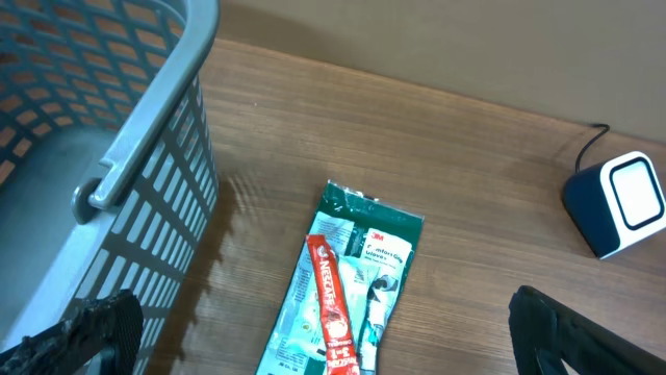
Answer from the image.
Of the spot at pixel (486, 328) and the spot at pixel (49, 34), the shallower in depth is the spot at pixel (49, 34).
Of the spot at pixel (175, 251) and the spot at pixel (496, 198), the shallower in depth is the spot at pixel (175, 251).
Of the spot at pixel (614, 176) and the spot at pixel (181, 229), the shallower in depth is the spot at pixel (181, 229).
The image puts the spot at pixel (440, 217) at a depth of 18 in.
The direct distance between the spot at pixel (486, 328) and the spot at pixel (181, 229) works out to 15 in.
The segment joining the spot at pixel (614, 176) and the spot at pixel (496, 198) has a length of 5 in.
